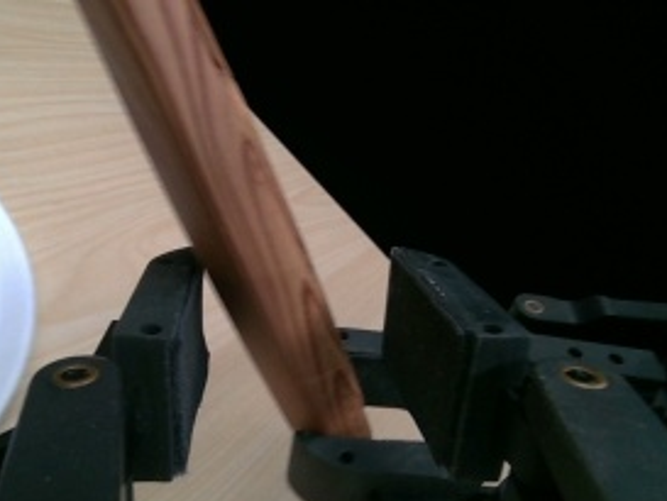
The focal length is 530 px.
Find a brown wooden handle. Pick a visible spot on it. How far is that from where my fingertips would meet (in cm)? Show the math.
Where the fingertips would meet: pixel (308, 303), depth ≈ 11.2 cm
Brown wooden handle: pixel (155, 42), depth ≈ 8.4 cm
Forward = object depth - fingertip depth = 8.4 - 11.2 = -2.8 cm
Right of the fingertips ≈ -2.7 cm
Down from the fingertips ≈ -4.2 cm
Total distance = √(forward² + right² + down²) = √((-2.8)² + (-2.7)² + (-4.2)²) = 5.7 cm
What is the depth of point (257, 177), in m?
0.10
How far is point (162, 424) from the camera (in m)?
0.08
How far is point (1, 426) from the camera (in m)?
0.19
